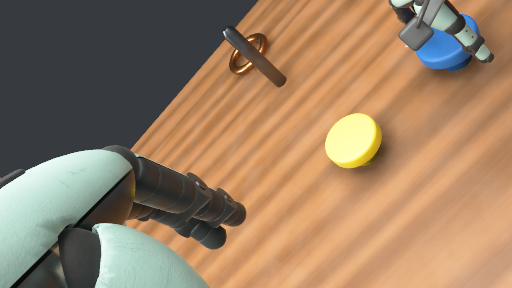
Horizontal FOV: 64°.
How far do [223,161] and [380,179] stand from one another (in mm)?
293

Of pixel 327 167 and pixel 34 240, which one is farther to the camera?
pixel 327 167

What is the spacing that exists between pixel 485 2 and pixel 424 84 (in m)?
0.122

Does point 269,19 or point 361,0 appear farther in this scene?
point 269,19

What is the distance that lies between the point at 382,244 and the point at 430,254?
1.97 inches

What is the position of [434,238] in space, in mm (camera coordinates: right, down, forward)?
(170, 90, 390)

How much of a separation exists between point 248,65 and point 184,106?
0.195 metres

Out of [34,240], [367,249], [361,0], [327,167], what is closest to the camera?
[34,240]

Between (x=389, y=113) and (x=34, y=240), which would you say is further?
(x=389, y=113)

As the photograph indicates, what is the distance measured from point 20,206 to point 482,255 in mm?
381

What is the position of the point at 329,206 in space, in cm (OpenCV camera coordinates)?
(8.8, 7.5, 49.1)

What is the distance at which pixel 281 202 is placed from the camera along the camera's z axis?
546mm

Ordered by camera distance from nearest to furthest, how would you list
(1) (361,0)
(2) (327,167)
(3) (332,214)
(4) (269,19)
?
(3) (332,214) < (2) (327,167) < (1) (361,0) < (4) (269,19)

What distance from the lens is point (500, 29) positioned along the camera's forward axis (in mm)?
456

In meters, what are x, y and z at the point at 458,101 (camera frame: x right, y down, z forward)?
(0.221, -0.046, 0.446)

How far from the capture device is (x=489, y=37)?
0.460 meters

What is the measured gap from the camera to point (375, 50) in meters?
0.572

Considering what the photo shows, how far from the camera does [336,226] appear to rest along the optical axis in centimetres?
47.0

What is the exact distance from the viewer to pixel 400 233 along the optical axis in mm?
415

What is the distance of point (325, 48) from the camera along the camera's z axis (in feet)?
2.131

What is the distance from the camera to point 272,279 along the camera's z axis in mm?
493

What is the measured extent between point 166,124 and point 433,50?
1.942 ft

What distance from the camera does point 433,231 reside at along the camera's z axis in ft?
1.292
